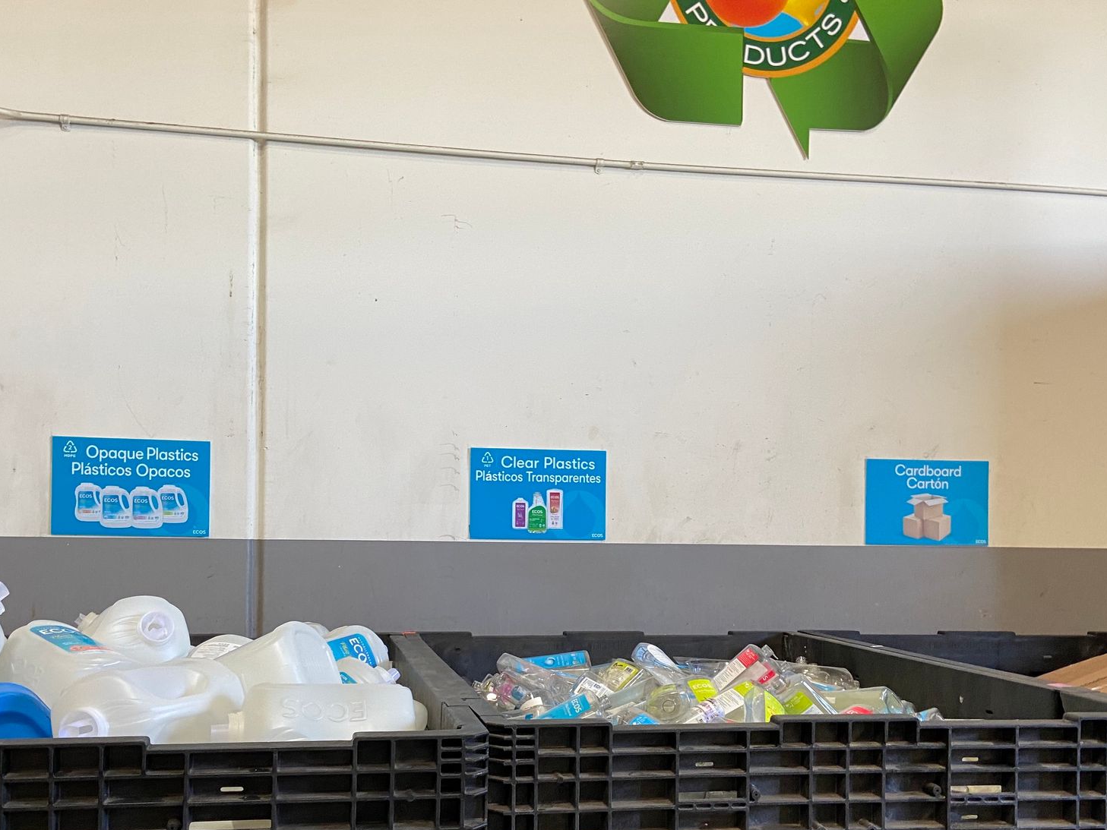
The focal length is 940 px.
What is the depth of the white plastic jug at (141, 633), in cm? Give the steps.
Endpoints: (80, 631), (181, 610)
Physical size ≈ 16.5 cm
Apparent size = sqrt((181 - 80)^2 + (631 - 610)^2) = 103 px
Distance from the camera = focal length * physical size / apparent size = 940 * 16.5 / 103 = 150.6 cm
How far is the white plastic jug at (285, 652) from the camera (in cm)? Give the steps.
Endpoints: (215, 660), (331, 651)
Physical size ≈ 17.3 cm
Apparent size = sqrt((331 - 215)^2 + (660 - 651)^2) = 116 px
Distance from the camera = focal length * physical size / apparent size = 940 * 17.3 / 116 = 140.2 cm
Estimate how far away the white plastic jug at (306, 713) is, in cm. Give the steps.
Endpoints: (214, 726), (425, 725)
Physical size ≈ 25.7 cm
Apparent size = sqrt((425 - 214)^2 + (726 - 725)^2) = 211 px
Distance from the camera = focal length * physical size / apparent size = 940 * 25.7 / 211 = 114.5 cm
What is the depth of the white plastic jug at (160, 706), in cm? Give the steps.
Endpoints: (53, 704), (242, 704)
Physical size ≈ 23.0 cm
Apparent size = 242 - 53 = 189 px
Distance from the camera = focal length * physical size / apparent size = 940 * 23.0 / 189 = 114.4 cm
